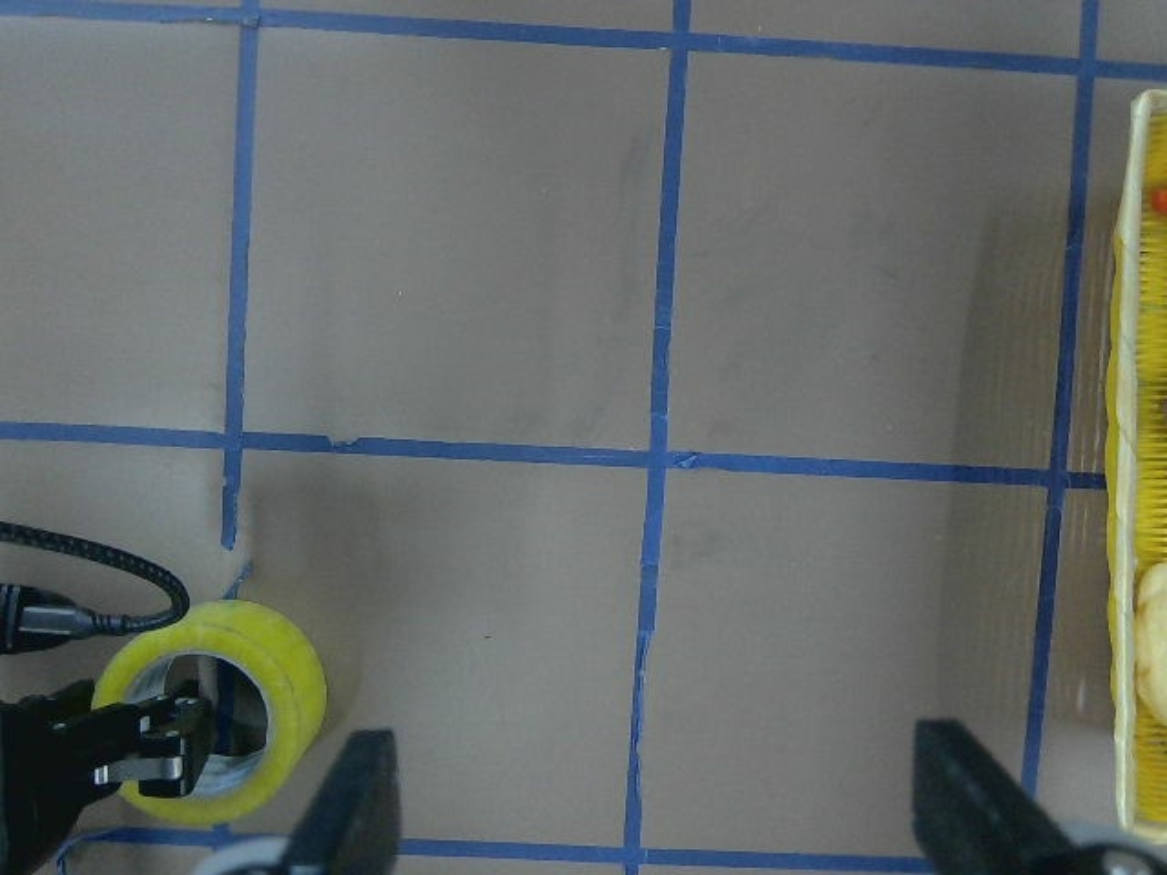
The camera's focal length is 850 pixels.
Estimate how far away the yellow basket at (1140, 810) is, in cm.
43.7
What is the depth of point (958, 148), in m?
0.479
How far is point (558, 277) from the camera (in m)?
0.479
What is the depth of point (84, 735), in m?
0.370
